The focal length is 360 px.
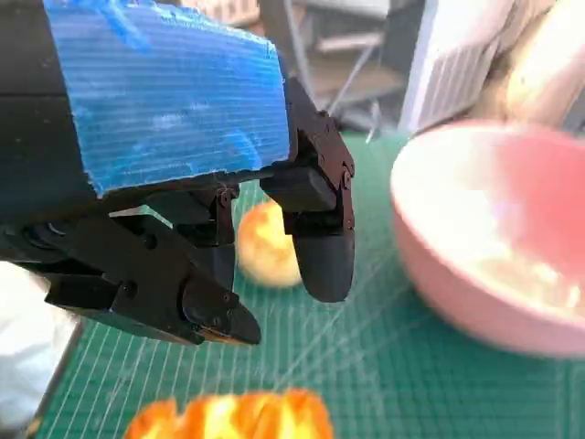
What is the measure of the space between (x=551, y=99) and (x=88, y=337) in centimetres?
229.7

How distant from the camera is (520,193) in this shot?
31.3 cm

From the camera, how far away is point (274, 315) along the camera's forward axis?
27.7 centimetres

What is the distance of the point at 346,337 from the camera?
264 millimetres

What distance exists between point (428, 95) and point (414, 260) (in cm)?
141.9

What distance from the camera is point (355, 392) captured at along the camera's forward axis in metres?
0.23

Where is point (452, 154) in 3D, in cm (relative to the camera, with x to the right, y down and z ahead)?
(13.4, -5.7, 29.9)

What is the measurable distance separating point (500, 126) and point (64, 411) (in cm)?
38.6

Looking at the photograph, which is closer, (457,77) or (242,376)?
(242,376)

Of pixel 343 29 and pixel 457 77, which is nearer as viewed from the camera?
pixel 343 29

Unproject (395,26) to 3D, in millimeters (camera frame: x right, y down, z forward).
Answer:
(353, -661, 1207)

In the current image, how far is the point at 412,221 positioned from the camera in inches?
8.68

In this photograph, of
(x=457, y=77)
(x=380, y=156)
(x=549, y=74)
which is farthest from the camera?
(x=549, y=74)

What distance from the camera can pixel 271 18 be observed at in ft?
3.53

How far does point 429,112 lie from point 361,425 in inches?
60.72

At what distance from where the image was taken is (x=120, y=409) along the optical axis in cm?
22.5

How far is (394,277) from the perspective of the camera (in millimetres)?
305

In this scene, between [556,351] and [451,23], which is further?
[451,23]

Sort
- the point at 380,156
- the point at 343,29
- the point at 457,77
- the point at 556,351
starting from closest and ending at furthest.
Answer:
the point at 556,351
the point at 380,156
the point at 343,29
the point at 457,77

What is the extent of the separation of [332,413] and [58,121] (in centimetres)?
23.0

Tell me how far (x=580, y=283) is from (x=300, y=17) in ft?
3.46

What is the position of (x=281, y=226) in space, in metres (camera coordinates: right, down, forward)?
(-0.008, 0.004, 0.282)

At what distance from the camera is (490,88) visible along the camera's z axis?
193.2cm
